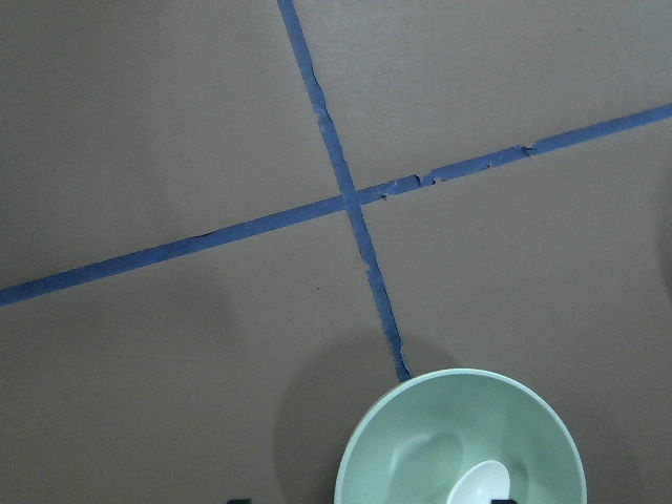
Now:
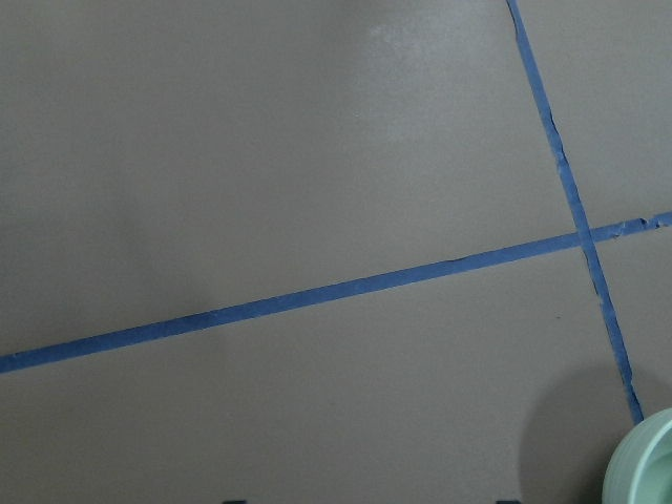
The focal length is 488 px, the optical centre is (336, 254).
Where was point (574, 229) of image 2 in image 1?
[338, 192]
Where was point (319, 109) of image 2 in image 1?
[42, 82]
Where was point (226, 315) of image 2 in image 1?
out of view
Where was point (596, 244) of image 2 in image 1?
[363, 206]
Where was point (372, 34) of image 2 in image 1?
out of view
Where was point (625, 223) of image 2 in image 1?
[396, 181]
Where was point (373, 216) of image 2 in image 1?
[105, 195]
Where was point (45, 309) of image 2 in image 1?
out of view
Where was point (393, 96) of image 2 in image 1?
[127, 60]
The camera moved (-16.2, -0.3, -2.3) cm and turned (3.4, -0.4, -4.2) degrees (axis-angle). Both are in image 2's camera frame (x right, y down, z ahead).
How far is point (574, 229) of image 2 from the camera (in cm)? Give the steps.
In image 1: (338, 192)
Lens distortion: small
Corrected for the turn = (338, 192) rotated by (-3.4, 0.4, 4.2) degrees = (345, 222)
Shift in x = 345 - 574 = -229 px
Pixels from centre = 345 - 336 = 9 px
Depth = (focal length · move right - pixels from centre · move ahead) / shift = (488 · (-16.2) - 9 · (-2.3)) / (-229) = (-7905.6 - (-20.7)) / (-229) = -7884.9 / (-229) = 34.4 cm
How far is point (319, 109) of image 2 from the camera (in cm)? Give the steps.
In image 1: (42, 82)
Lens distortion: small
Corrected for the turn = (42, 82) rotated by (-3.4, 0.4, 4.2) degrees = (64, 94)
Shift in x = 64 - 319 = -255 px
Pixels from centre = 64 - 336 = -272 px
Depth = (focal length · move right - pixels from centre · move ahead) / shift = (488 · (-16.2) - (-272) · (-2.3)) / (-255) = (-7905.6 - 625.6) / (-255) = -8531.2 / (-255) = 33.5 cm
